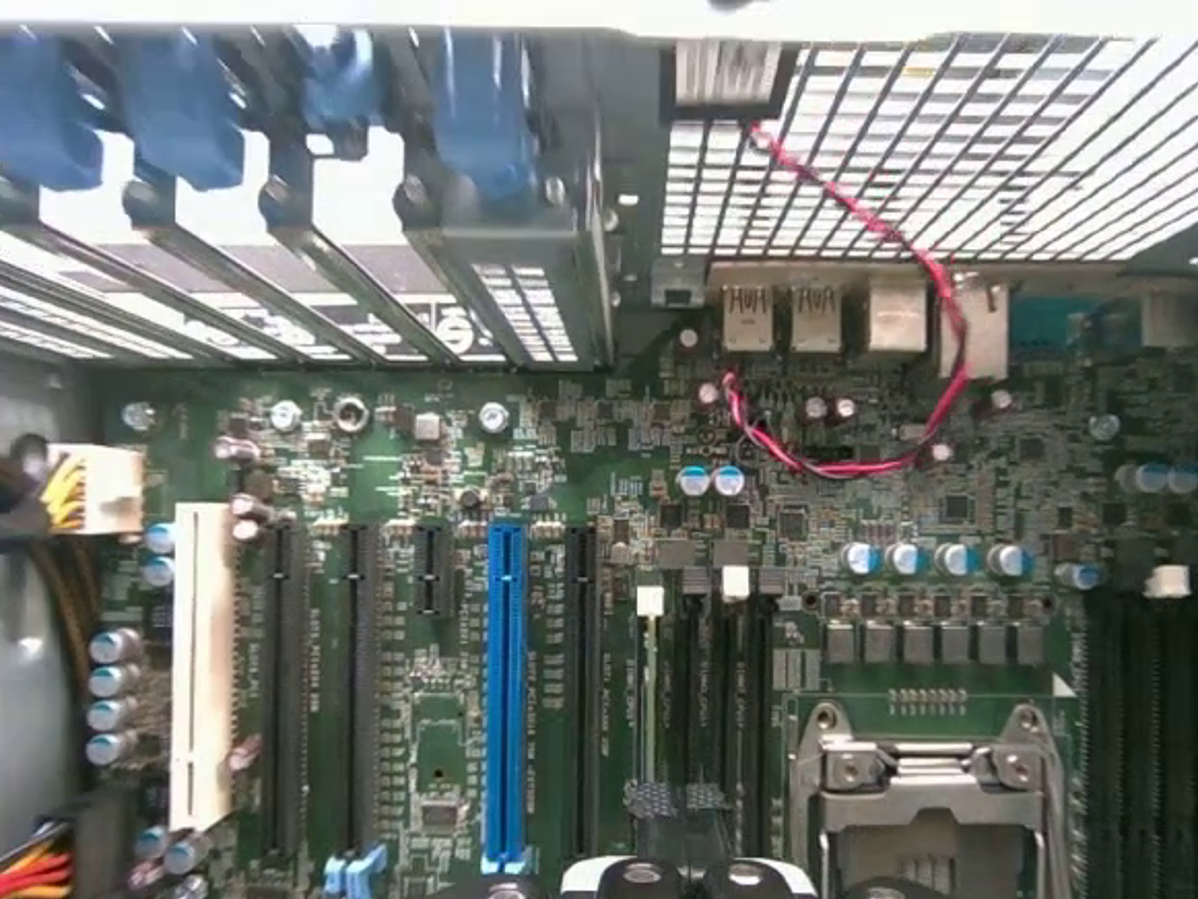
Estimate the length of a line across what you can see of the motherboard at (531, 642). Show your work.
Physical span ≈ 28.0 cm
Edges: (95, 651), (1116, 631)
Apparent span = sqrt((1116 - 95)^2 + (651 - 631)^2) = 1021 px
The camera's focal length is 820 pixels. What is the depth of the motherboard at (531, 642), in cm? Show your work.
Distance from the camera = focal length * physical span / apparent span = 820 * 28.0 / 1021 = 22.5 cm
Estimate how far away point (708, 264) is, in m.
0.198
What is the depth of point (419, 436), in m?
0.226
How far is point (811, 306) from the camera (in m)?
0.213
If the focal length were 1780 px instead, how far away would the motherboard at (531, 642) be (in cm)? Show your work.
Distance from the camera = focal length * physical span / apparent span = 1780 * 28.0 / 1021 = 48.8 cm
